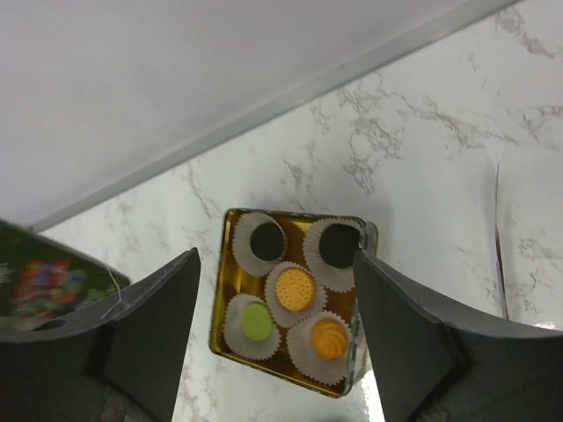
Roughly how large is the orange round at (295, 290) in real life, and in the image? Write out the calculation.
Real size ≈ 4.8 cm
Edge pixels: (295, 267), (295, 310)
Size in the image = 310 - 267 = 43 px
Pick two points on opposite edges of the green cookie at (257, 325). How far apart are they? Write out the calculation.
Real size ≈ 4.4 cm
Edge pixels: (250, 304), (262, 340)
Size in the image = sqrt((262 - 250)^2 + (340 - 304)^2) = 38 px
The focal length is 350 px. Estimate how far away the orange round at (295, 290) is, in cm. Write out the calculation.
Depth = focal length * real size / size in the image = 350 * 4.8 / 43 = 39.1 cm
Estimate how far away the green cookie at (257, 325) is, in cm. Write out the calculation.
Depth = focal length * real size / size in the image = 350 * 4.4 / 38 = 40.5 cm
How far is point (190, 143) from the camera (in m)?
0.528
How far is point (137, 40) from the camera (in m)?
0.324
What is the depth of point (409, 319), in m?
0.085
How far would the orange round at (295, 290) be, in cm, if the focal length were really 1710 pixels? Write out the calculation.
Depth = focal length * real size / size in the image = 1710 * 4.8 / 43 = 190.9 cm
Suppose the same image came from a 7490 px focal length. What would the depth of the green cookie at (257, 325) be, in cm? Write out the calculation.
Depth = focal length * real size / size in the image = 7490 * 4.4 / 38 = 867.3 cm
